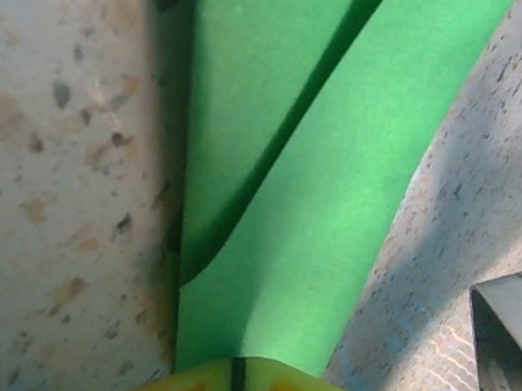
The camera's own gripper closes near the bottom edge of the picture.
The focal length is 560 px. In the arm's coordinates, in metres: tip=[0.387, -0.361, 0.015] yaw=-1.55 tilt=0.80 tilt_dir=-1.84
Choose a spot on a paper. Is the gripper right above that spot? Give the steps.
Paper: at (343, 127)
Spot straight below the gripper: (220, 373)
Offset right in the image ≈ 0.020 m
Offset up in the image ≈ 0.043 m
Image right, in the arm's axes = (cos(yaw), sin(yaw)) = (cos(-1.55), sin(-1.55)) = (0.021, -1.000)
Image up, in the arm's axes = (-sin(yaw), cos(yaw)) = (1.000, 0.021)
Move = offset right × image right + offset up × image up = 0.020 × (0.021, -1.000) + 0.043 × (1.000, 0.021) = (0.043, -0.019) m
New position = tip + move = (0.387, -0.361) + (0.043, -0.019) = (0.430, -0.380) m
Length of the move = √(0.043² + (-0.019)²) = 0.047 m
Lined up (within 0.02 m)? 0.047 ≥ 0.02, so no
